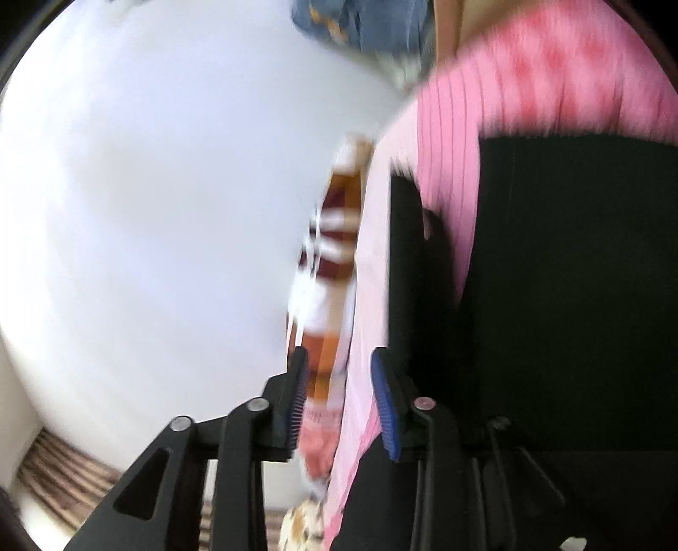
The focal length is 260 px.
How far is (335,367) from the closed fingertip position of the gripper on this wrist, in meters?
0.348

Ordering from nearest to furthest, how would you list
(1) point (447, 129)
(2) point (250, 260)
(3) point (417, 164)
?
(1) point (447, 129) < (3) point (417, 164) < (2) point (250, 260)

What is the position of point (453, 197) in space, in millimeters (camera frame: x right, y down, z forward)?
(80, -57, 154)

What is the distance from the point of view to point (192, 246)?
513 mm

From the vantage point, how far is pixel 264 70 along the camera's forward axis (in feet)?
1.256

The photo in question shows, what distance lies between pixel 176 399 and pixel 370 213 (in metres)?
0.784

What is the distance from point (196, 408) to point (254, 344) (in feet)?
1.137

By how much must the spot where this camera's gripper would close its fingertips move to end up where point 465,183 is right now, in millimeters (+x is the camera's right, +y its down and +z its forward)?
(81, -99, 9)

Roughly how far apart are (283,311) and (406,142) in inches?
17.84

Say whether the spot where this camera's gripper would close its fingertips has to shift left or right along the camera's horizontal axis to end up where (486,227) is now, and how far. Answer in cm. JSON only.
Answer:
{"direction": "right", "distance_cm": 7.9}

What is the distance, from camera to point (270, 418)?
0.073m

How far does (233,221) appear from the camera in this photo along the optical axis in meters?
0.504

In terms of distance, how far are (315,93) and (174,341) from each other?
69.6cm

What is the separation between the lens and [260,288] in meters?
0.560

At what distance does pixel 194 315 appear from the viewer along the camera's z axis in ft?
1.866

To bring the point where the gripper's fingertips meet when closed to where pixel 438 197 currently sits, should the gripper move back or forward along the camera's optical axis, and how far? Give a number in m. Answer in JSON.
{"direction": "forward", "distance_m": 0.046}

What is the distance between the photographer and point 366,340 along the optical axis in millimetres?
356

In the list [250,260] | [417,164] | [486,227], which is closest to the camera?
[486,227]

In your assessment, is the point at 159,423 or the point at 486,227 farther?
the point at 159,423

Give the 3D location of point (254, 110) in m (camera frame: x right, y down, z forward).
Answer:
(-0.168, -0.351, 0.420)

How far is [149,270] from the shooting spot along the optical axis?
1.695ft

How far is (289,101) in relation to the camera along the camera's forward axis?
1.371ft

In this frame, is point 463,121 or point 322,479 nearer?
point 463,121

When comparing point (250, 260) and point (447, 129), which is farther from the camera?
point (250, 260)

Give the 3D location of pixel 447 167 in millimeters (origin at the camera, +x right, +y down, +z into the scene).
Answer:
(80, -83, 160)

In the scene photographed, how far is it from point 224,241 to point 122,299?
0.373m

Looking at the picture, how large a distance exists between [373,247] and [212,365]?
1.834 ft
